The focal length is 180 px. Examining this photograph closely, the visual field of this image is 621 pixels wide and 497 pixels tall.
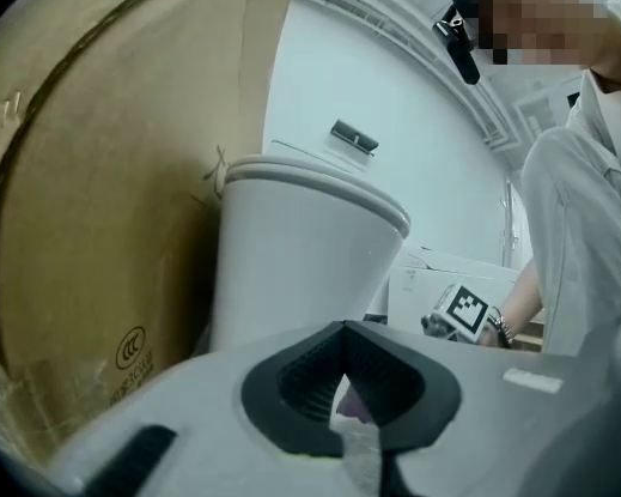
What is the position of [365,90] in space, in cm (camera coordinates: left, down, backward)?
(-37.2, -117.8, -101.1)

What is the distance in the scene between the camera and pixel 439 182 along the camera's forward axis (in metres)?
1.23

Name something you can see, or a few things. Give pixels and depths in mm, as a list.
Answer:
- toilet (297, 255): 221 mm

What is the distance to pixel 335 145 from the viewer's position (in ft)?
3.12

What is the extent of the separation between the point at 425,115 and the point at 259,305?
6.480 ft

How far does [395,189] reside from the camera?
108.2 centimetres

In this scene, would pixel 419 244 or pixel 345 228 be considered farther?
pixel 419 244

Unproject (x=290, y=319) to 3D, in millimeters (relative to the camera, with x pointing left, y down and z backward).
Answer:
(29, 96, -242)

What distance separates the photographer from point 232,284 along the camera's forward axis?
251 millimetres

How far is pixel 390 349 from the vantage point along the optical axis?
72mm

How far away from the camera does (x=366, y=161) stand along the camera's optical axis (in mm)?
1014

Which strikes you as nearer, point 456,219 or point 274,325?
point 274,325

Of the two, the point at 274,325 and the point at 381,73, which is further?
the point at 381,73

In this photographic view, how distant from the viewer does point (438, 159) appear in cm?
123.9

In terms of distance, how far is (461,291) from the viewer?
195 millimetres

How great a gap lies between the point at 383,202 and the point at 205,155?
24.6cm

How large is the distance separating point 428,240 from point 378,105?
110.3 cm

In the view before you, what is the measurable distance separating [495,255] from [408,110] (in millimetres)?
2128
